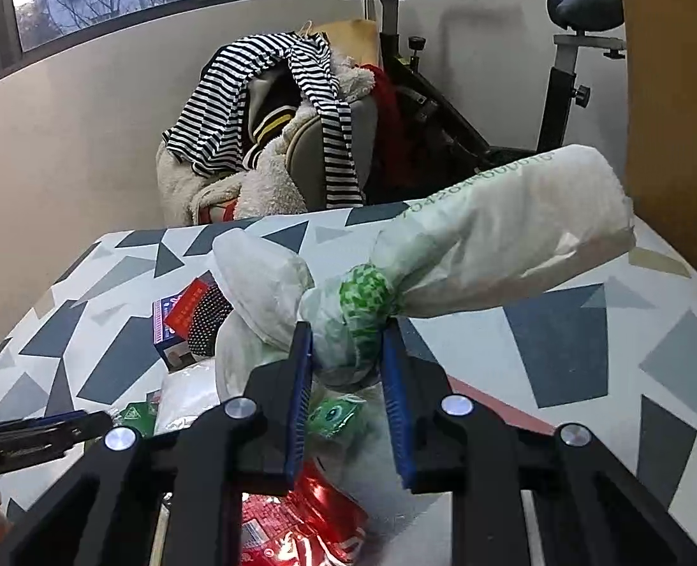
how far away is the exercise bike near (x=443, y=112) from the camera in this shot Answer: 105.5 cm
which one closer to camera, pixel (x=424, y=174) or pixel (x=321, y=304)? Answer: Pixel (x=321, y=304)
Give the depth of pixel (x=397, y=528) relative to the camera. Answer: 21.4 cm
